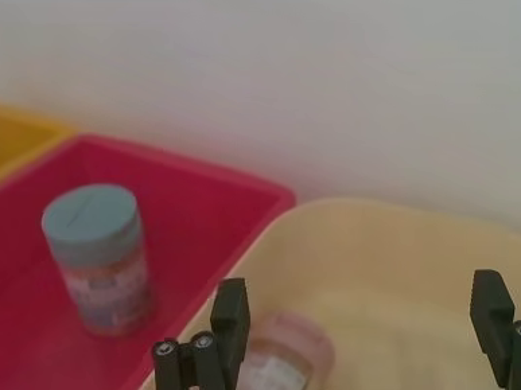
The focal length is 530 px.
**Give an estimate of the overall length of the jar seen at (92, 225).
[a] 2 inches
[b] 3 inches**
[b] 3 inches

